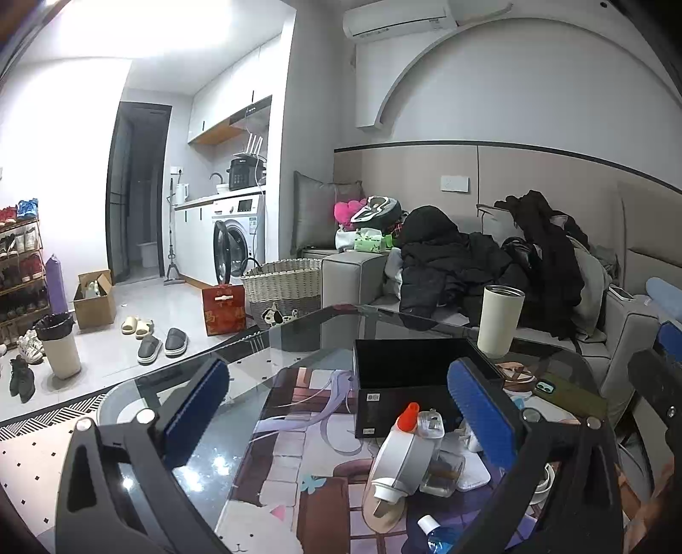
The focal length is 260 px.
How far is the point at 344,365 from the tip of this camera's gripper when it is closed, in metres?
0.309

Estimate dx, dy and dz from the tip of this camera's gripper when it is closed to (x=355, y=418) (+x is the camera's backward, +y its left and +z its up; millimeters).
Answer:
(-128, -18, -112)

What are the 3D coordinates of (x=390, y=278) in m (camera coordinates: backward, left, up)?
(-1.108, -0.218, 0.025)

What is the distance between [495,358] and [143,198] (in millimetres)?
3528

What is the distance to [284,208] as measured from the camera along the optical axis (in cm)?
150.2

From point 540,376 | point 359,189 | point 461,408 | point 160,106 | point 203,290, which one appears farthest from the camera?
point 160,106

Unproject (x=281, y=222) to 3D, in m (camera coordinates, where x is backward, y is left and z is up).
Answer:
(-1.505, 0.343, 0.367)

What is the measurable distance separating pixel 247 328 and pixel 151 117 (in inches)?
113.53

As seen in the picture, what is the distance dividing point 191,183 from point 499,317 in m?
3.304

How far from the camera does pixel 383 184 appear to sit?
1623 millimetres

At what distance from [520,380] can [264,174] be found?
69.83 inches

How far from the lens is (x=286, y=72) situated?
1.251 metres

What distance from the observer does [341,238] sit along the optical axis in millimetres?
1496

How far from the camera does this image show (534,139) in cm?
101.7

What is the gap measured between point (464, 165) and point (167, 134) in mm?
3111

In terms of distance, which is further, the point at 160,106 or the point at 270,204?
the point at 160,106

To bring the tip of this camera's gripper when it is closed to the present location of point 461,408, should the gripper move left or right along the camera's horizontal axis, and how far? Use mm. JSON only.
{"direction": "right", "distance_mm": 51}

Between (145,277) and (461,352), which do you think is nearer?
(461,352)

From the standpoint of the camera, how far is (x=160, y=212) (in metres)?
2.433

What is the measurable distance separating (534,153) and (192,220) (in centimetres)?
286.2

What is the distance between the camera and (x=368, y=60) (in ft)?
4.626

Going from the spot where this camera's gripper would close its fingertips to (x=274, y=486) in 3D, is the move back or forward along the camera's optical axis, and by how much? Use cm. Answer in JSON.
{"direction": "forward", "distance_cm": 5.6}

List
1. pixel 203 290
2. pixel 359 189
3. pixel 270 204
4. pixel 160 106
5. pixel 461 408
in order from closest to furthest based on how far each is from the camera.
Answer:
1. pixel 461 408
2. pixel 203 290
3. pixel 270 204
4. pixel 359 189
5. pixel 160 106

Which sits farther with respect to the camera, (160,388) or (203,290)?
(203,290)

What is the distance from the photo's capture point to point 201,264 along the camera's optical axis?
88.44 inches

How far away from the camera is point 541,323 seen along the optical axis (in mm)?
710

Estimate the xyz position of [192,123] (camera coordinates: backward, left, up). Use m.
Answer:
(-2.360, 1.779, 1.946)
